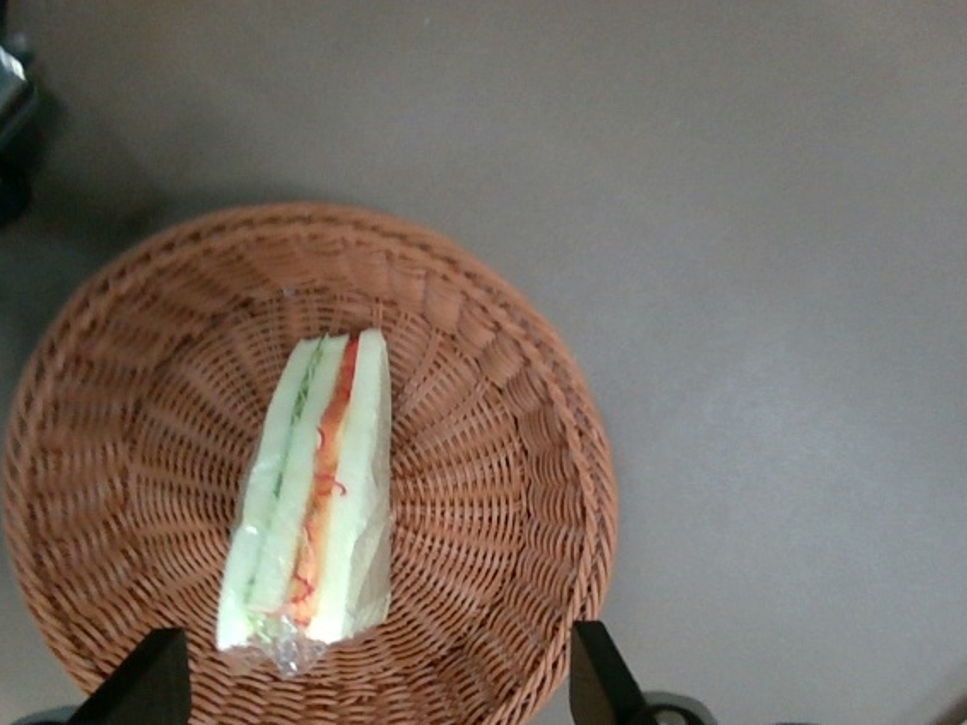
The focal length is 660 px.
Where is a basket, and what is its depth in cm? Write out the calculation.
Pixel: (482, 341)
Endpoints: (62, 311), (557, 685)
Span in the image = sqrt((557 - 62)^2 + (685 - 311)^2) = 620 px
Actual span ≈ 28.9 cm
Depth = focal length * actual span / span in the image = 660 * 28.9 / 620 = 30.8 cm
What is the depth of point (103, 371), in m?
0.324
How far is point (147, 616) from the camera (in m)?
0.356
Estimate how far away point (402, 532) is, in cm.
35.2
